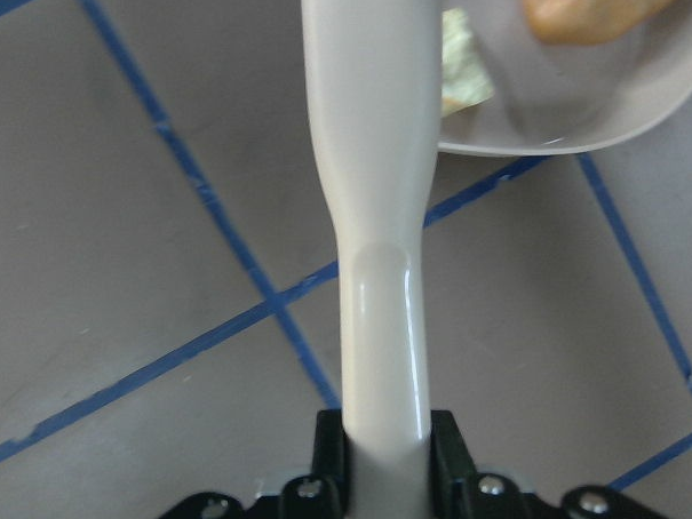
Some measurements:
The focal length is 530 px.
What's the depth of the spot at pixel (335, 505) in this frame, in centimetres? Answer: 11.0 cm.
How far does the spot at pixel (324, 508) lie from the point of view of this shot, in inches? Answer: The spot at pixel (324, 508) sits about 4.2 in away.
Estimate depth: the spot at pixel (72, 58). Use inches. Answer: Depth: 12.8 in.
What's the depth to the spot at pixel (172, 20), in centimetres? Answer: It's about 32.8 cm away.
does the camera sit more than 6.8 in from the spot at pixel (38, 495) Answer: yes
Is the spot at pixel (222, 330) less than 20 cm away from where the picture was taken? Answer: no
